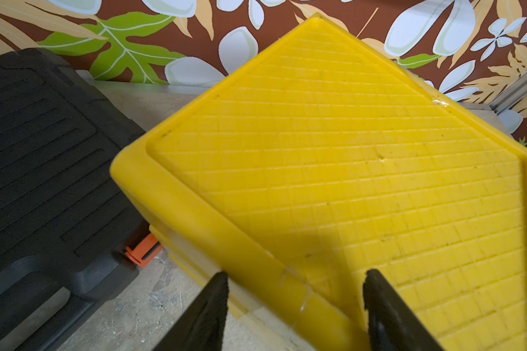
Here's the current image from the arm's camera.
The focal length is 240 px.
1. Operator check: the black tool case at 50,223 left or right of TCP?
left
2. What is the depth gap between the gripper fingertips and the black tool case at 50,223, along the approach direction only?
~9.1 centimeters
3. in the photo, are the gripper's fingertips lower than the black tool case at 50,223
yes
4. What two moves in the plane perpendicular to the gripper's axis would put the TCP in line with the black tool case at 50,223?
left 20.9 centimeters / down 5.5 centimeters
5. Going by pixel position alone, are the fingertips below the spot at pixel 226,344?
no
